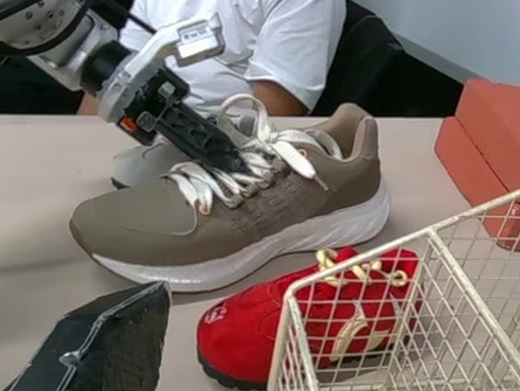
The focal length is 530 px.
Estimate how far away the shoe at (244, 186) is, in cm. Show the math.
True size ≈ 22.8 cm
Edges: (77, 241), (377, 143)
Apparent size = sqrt((377 - 77)^2 + (241 - 143)^2) = 316 px
Distance = focal length * true size / apparent size = 530 * 22.8 / 316 = 38.2 cm
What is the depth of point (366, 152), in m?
0.407
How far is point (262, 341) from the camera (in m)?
0.300
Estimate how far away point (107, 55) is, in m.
0.371
